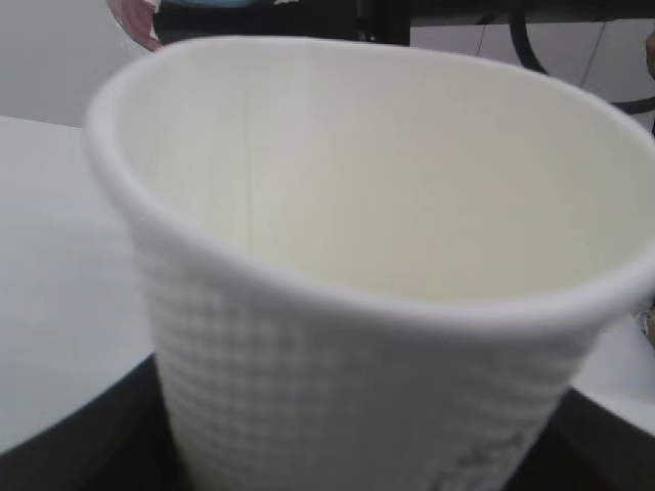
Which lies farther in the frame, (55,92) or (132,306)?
(55,92)

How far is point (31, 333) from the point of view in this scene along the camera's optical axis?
0.848 feet

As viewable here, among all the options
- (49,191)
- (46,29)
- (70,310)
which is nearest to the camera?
(70,310)

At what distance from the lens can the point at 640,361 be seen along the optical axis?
0.313m

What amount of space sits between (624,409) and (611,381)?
2.0cm

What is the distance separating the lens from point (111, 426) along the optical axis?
0.218 feet

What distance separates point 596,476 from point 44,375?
0.804 feet

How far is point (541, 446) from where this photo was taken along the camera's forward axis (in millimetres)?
69

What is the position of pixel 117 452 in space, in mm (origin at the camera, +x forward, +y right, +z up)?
(63, -26, -28)

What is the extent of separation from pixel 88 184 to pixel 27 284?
131 millimetres

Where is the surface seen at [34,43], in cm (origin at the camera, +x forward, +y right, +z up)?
(54.7, -31.6, 20.0)

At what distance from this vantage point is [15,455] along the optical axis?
6.0 centimetres

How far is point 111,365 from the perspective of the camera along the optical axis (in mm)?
249

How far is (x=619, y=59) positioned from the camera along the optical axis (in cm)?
66.2

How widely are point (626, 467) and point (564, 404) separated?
0.011 meters

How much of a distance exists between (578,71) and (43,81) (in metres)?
0.656

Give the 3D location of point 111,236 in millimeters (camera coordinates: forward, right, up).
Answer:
(343, -147, -5)

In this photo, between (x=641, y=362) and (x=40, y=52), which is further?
(x=40, y=52)

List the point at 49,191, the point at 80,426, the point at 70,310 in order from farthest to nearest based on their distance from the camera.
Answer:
the point at 49,191 → the point at 70,310 → the point at 80,426

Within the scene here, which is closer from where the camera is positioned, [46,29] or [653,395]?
[653,395]

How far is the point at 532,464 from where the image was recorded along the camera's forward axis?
7.1cm

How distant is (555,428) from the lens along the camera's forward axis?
0.066 metres

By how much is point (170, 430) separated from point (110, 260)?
26.9 centimetres
